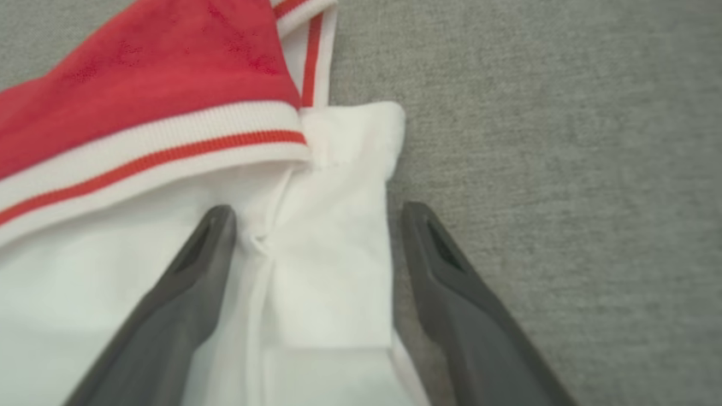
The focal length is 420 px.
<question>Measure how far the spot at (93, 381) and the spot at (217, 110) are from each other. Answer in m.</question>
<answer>0.06 m</answer>
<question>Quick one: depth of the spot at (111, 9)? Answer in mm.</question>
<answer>159 mm</answer>
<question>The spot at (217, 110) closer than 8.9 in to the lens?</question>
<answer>yes</answer>
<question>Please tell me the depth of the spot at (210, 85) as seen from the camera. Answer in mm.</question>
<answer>98 mm</answer>
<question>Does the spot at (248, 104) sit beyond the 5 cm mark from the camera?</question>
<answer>yes</answer>
